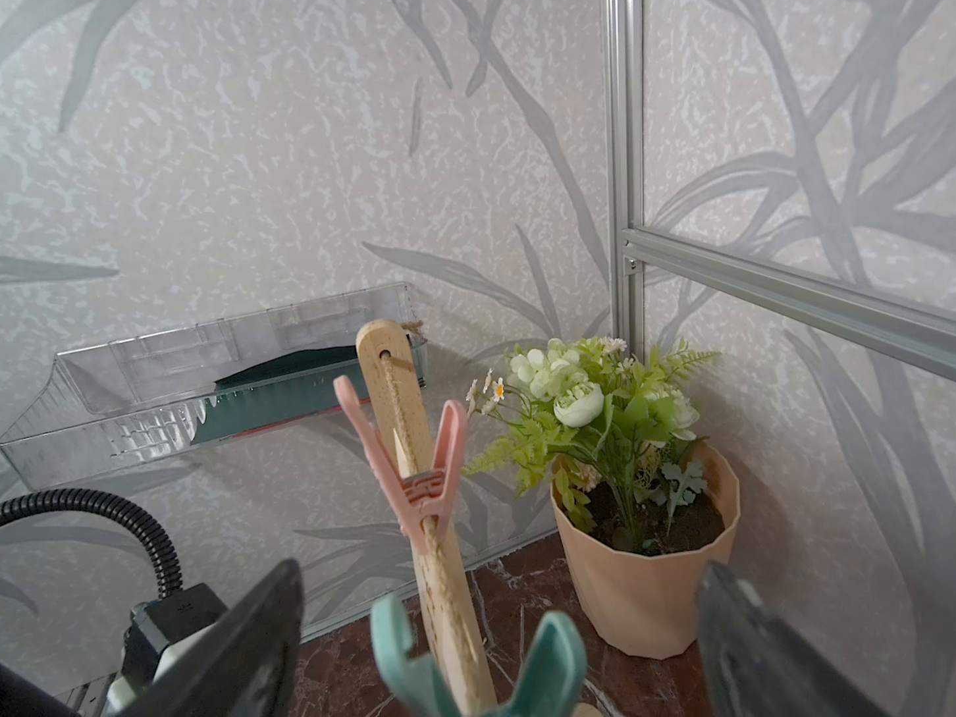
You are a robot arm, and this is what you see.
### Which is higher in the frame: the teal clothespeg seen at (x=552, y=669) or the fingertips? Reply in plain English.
The fingertips are higher in the frame.

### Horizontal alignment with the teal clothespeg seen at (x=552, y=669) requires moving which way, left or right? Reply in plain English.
To center on the teal clothespeg seen at (x=552, y=669), the arm must translate right.

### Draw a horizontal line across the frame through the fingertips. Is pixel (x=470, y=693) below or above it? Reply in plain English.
Pixel (x=470, y=693) appears below the fingertips in the frame.

